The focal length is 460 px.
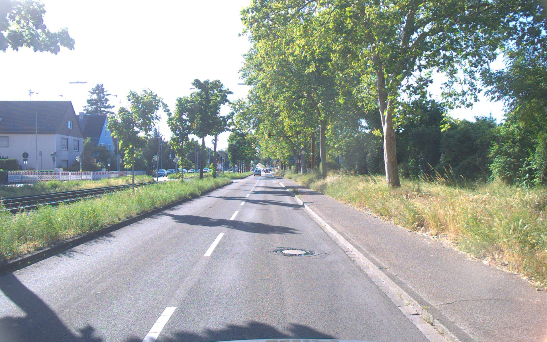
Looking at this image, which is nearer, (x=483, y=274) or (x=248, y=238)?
(x=483, y=274)

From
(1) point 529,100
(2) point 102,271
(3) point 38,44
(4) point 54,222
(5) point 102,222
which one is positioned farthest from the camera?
(1) point 529,100

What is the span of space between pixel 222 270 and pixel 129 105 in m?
12.9

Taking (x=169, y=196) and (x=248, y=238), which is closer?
(x=248, y=238)

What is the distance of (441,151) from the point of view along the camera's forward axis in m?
24.5

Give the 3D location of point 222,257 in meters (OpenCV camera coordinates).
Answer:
(-0.98, 1.48, 8.05)

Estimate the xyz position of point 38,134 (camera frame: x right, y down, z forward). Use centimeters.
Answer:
(-3476, -466, 6674)

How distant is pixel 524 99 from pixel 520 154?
5.96 m

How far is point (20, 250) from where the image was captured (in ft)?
24.9

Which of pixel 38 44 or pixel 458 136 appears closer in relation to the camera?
pixel 38 44

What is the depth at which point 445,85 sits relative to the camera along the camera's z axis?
20.2 metres

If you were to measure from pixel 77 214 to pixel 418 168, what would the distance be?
2492cm

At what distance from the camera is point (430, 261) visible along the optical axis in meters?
7.37

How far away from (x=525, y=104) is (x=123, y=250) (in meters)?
12.4

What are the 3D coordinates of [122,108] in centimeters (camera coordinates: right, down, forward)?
(-620, -227, 1832)

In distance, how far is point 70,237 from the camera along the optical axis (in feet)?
30.4

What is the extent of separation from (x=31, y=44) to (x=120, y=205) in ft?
19.6

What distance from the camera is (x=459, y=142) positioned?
913 inches

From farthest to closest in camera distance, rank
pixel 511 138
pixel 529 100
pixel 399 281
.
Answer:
1. pixel 511 138
2. pixel 529 100
3. pixel 399 281

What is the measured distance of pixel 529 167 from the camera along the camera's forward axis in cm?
1853

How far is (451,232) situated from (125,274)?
6209 mm

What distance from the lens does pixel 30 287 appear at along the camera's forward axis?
19.4 ft

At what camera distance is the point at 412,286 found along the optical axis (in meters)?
5.85
